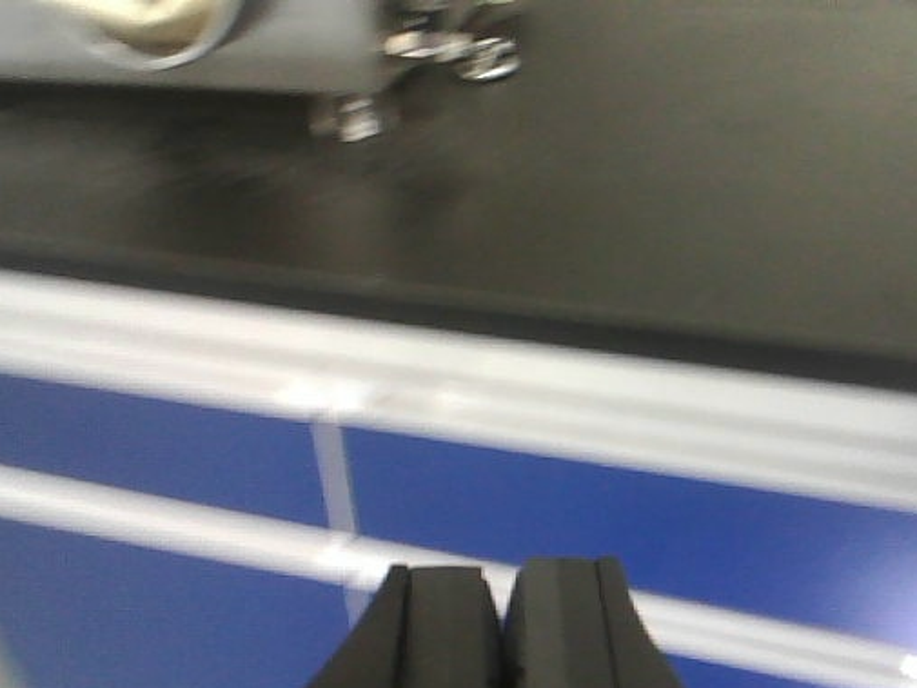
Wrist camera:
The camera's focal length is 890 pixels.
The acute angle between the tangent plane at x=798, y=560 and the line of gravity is 2 degrees.
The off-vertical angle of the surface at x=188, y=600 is 2 degrees.
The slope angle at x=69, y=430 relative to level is 88 degrees.
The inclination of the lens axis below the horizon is 34 degrees.
